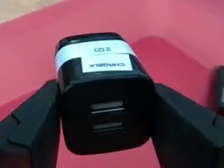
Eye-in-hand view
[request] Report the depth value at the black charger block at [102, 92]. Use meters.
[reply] 0.089 m
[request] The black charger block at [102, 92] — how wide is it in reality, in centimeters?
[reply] 3.1 cm
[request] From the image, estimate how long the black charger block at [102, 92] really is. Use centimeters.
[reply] 4.6 cm
